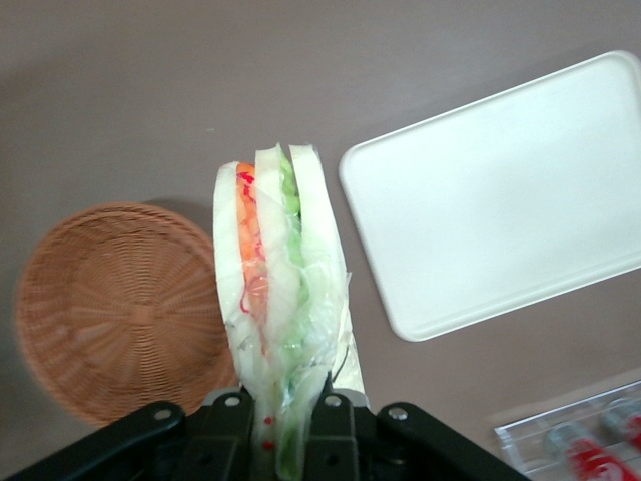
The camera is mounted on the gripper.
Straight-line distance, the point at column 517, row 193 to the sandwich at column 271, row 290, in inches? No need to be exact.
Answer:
About 18in, straight-line.
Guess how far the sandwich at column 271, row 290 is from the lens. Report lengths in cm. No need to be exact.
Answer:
That's 14cm.
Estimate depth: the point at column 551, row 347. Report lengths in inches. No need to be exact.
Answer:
Roughly 20in from the viewpoint.
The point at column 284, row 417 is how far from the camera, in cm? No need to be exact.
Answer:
About 12cm.
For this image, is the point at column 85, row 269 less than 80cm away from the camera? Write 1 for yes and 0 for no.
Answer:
1
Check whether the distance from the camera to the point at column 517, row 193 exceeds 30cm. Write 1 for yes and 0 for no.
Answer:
1
